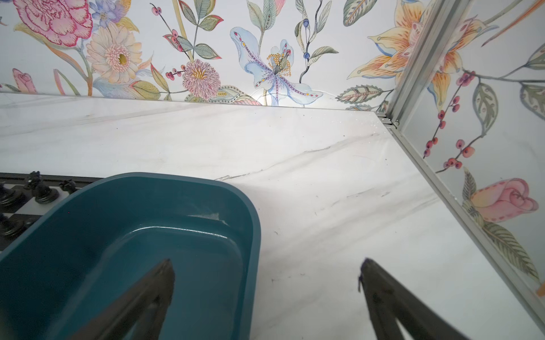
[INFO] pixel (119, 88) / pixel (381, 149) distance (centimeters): 60.6
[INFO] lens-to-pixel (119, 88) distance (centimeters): 48.0
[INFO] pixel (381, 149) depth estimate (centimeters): 32.6
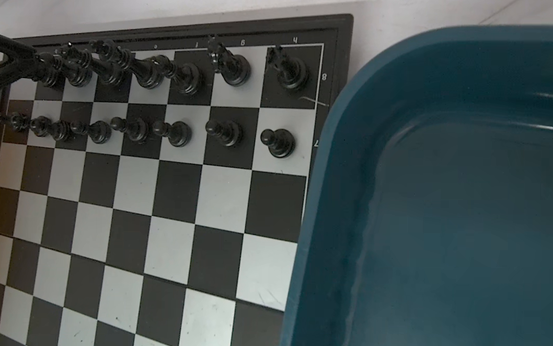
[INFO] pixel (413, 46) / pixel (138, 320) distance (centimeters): 22.2
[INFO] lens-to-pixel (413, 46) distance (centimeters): 13.4
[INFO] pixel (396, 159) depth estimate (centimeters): 19.1
